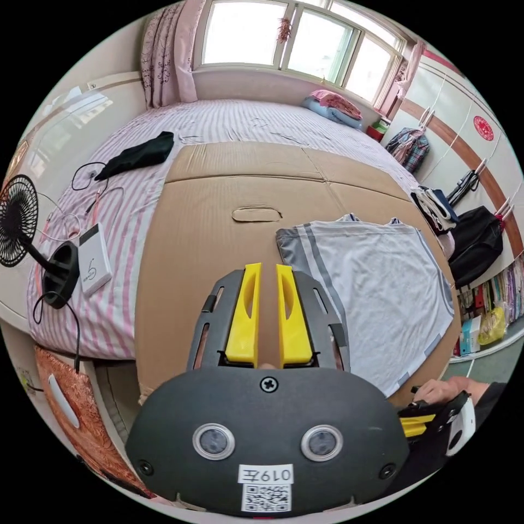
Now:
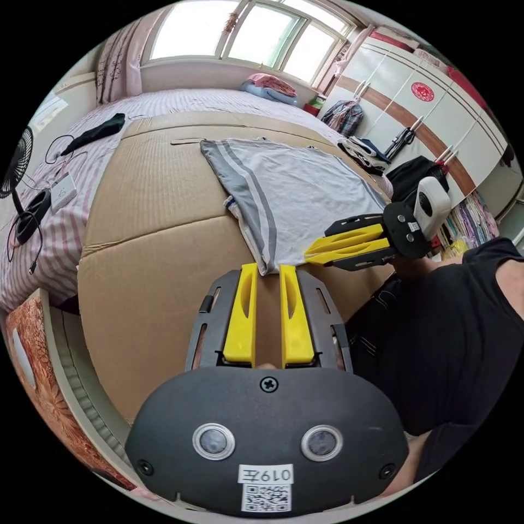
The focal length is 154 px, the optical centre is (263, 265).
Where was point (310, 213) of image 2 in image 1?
[384, 359]
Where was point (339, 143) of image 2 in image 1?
[412, 193]
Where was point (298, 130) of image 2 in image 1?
[376, 180]
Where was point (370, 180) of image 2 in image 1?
[441, 256]
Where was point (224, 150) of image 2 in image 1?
[308, 251]
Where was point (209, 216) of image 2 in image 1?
hidden
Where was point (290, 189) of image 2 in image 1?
[375, 327]
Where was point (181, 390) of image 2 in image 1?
on the gripper
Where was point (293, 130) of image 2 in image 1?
[372, 180]
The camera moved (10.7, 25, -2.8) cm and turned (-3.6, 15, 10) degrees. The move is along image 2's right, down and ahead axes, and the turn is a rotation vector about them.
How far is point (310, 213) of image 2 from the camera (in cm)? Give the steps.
Match in image 1: (384, 359)
Lens distortion: too large to triangulate
Depth ≈ 31.9 cm
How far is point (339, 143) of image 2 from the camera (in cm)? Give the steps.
Match in image 1: (412, 193)
Lens distortion: too large to triangulate
Depth ≈ 84.8 cm
